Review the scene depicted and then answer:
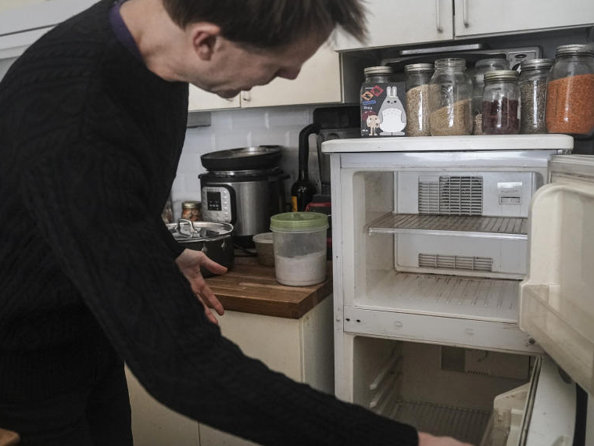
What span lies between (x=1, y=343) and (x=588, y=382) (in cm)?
86

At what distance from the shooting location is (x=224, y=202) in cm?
205

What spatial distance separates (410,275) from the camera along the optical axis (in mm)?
1829

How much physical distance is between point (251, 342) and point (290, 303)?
202mm

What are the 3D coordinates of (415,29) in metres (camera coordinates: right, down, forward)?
(0.34, -0.55, 1.60)

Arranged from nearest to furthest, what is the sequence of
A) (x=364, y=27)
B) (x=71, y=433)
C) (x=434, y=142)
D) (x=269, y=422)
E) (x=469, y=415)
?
(x=269, y=422), (x=364, y=27), (x=71, y=433), (x=434, y=142), (x=469, y=415)

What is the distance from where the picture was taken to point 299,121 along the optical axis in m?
2.21

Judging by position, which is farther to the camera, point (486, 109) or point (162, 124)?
point (486, 109)

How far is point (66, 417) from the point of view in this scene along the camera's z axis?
1.00 m

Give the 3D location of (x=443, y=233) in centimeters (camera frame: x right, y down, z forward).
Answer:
(39, 3, 149)

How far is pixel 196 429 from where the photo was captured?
1.74 m

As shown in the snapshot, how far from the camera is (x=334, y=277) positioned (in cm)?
159

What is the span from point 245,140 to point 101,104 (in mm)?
1691

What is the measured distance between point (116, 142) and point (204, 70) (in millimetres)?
149

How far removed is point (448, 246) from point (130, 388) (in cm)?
113

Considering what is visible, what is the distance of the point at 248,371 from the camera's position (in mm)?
630

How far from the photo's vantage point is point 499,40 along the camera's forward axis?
177 cm

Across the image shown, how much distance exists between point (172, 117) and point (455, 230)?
0.88 m

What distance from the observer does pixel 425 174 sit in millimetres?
1747

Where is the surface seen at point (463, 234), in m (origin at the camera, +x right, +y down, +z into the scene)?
(0.44, 0.03, 1.46)

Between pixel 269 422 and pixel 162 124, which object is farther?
pixel 162 124

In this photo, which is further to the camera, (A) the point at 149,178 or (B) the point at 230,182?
(B) the point at 230,182

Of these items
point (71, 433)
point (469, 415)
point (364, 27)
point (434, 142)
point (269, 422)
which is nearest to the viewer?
point (269, 422)
